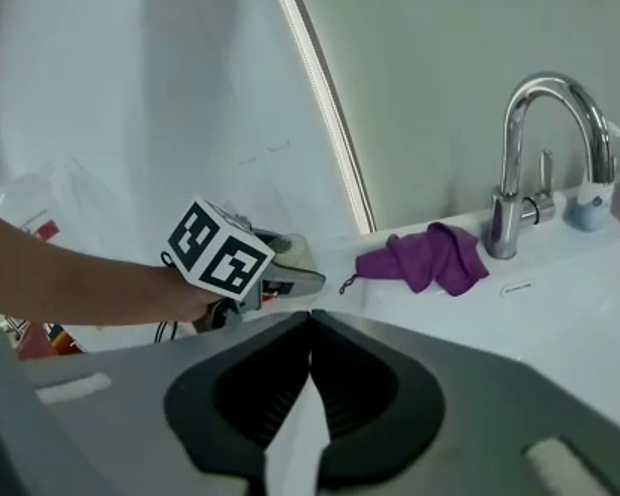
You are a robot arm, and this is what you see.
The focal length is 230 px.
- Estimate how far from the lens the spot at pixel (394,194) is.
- 51.2 cm
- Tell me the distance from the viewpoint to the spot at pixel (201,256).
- 19.5 cm
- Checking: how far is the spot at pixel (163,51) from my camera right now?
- 27.8 cm
